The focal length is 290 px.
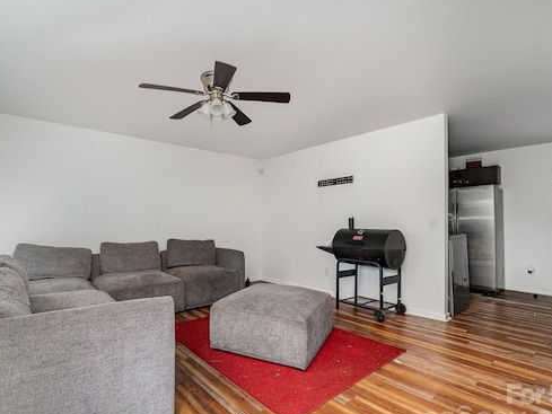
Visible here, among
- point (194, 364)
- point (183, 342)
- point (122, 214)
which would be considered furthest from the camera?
point (122, 214)

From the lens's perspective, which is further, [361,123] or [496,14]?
[361,123]

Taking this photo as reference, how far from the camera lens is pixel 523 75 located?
8.73 feet

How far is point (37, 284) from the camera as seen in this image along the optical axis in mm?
2918

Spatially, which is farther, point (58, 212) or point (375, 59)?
point (58, 212)

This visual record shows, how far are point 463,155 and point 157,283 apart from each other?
5853 millimetres

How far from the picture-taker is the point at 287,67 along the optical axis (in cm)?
241

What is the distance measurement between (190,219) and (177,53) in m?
3.16

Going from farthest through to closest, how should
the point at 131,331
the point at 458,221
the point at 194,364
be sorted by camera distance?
1. the point at 458,221
2. the point at 194,364
3. the point at 131,331

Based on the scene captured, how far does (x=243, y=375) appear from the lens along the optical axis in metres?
2.19

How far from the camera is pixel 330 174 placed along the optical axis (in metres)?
4.76

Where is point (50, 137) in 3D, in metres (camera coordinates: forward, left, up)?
(3.68, 2.94, 0.91)

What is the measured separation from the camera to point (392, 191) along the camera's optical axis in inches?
159

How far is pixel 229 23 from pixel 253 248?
4.43 m

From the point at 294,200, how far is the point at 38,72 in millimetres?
3873

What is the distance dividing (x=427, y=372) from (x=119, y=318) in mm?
2239

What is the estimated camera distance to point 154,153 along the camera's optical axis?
4552 mm

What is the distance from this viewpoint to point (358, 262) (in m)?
3.76

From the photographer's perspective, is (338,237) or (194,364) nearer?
(194,364)

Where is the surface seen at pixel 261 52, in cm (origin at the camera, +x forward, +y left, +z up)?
(220, 12, 115)

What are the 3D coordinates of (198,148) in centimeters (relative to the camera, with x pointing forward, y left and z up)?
(503, 136, 101)

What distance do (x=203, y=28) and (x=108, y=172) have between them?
3008 millimetres

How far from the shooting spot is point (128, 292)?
3.24 metres
